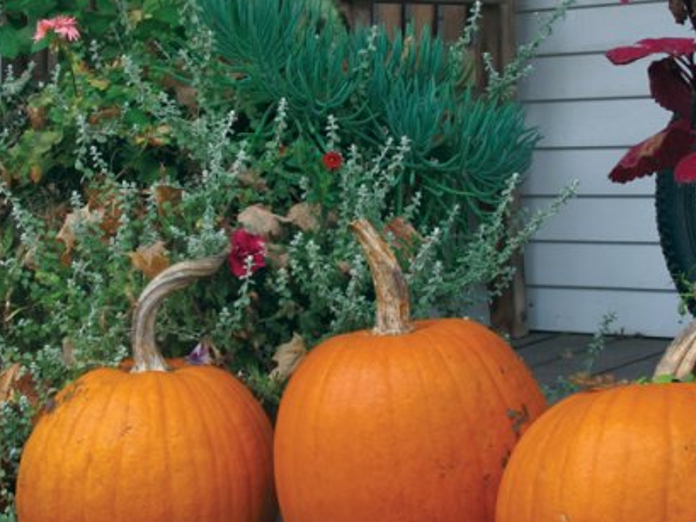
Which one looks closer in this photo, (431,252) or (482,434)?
(482,434)

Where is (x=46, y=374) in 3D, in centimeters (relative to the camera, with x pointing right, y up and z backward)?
(-42, -16, -204)

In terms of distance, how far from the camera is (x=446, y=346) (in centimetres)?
175

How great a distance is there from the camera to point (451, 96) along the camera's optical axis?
2.30 meters

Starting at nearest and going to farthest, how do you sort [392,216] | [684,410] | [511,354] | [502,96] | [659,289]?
[684,410] → [511,354] → [392,216] → [502,96] → [659,289]

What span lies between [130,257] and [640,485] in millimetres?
864

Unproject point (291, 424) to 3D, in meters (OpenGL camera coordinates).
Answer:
(-0.07, -0.19, -1.77)

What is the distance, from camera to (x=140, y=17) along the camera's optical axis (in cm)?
250

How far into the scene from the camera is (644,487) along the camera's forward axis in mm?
1512

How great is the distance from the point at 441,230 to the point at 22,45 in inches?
41.3

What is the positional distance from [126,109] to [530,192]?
6.46ft

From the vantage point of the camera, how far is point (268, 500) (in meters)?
1.93

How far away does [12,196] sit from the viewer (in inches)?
88.7

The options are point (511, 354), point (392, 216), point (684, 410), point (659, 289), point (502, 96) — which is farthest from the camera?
point (659, 289)

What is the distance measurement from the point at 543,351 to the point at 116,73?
5.32ft

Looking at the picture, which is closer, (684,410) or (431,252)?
(684,410)

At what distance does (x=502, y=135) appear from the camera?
2358 mm

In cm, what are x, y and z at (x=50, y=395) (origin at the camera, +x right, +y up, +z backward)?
(-40, -18, -196)

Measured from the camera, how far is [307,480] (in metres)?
1.75

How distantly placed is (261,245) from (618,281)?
2052 millimetres

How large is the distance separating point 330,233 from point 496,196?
0.40 metres

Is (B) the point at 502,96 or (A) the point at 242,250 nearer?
(A) the point at 242,250

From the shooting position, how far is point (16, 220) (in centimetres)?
225
